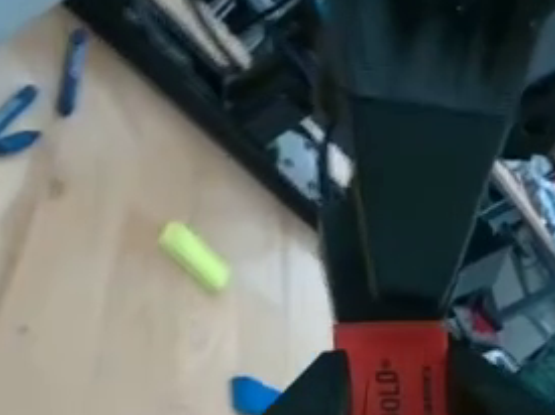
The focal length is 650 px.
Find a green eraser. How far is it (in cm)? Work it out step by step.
Position in the image: (180, 242)
Edges: (165, 227), (225, 286)
Size in pixels = sqrt((225 - 165)^2 + (286 - 227)^2) = 84 px
Physical size: about 5.1 cm
Depth = focal length * physical size / size in pixels = 650 * 5.1 / 84 = 39.5 cm
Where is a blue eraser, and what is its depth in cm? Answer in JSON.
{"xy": [253, 393], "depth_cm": 36.9}
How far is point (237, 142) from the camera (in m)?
0.496
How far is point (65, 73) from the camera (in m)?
0.373
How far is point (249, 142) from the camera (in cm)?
50.0
